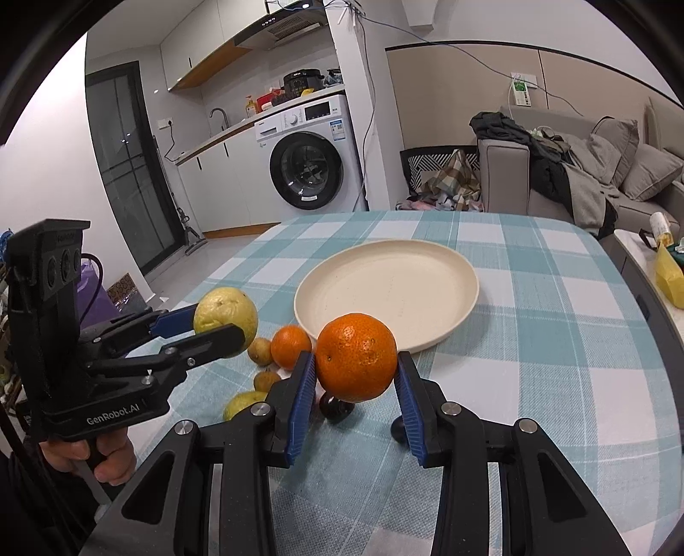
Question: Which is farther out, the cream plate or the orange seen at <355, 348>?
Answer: the cream plate

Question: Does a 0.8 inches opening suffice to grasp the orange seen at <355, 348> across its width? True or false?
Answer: false

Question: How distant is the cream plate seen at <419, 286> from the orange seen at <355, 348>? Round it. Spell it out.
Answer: eight inches

